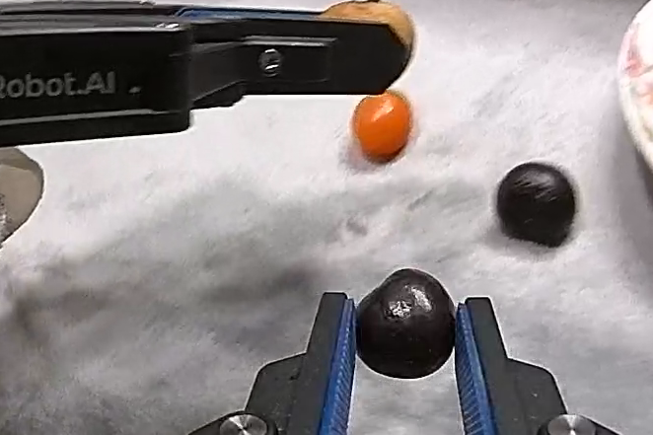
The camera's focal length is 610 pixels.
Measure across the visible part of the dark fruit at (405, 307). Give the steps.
Actual size ≈ 2.4 cm
Endpoints: (405, 268), (405, 378)
Size in pixels = 378 − 268 = 110 px
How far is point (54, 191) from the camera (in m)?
0.269
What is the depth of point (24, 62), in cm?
8.1
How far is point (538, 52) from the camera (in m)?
0.260
